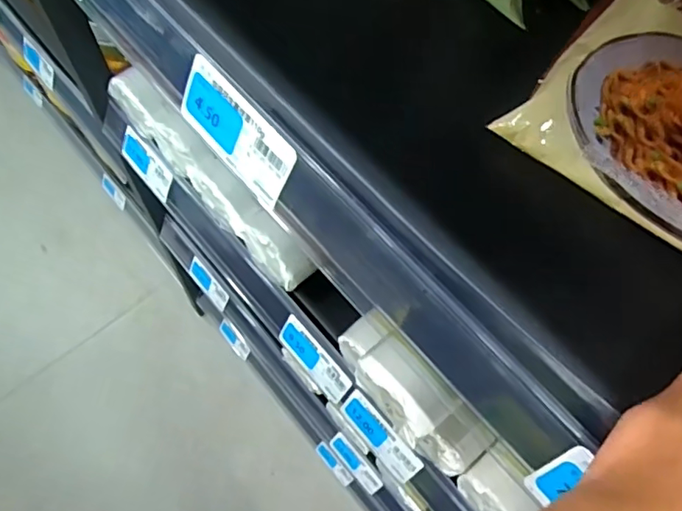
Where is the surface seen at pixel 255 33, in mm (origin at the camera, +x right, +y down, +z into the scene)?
(-44, -116, 295)

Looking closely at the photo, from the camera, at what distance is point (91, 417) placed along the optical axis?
44.13 inches

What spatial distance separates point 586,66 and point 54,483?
3.889 ft

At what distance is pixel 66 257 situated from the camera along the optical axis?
1.178 m

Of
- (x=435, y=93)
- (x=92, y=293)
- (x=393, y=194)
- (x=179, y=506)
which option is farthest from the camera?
(x=92, y=293)

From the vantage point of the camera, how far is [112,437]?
3.679ft

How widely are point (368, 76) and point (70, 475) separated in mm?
1087

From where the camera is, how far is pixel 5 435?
106.4 cm

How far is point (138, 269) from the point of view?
1.129 meters

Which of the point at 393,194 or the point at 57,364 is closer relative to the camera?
the point at 393,194

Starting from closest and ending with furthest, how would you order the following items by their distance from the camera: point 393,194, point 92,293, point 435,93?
point 393,194 → point 435,93 → point 92,293

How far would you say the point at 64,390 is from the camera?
1.108 meters

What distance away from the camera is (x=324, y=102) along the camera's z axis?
276mm

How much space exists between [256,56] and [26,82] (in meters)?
1.195

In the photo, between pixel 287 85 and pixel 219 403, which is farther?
pixel 219 403

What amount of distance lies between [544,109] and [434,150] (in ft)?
0.173

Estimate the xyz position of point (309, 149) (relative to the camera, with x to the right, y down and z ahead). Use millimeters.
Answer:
(-14, -49, 262)

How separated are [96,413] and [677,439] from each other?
1.145 metres

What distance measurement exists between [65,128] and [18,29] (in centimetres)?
38.5

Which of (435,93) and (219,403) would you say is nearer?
(435,93)

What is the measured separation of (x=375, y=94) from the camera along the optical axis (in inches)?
11.40

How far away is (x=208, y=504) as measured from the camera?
1055 millimetres

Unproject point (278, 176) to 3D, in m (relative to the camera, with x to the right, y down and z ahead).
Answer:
(-0.030, -0.038, 0.273)
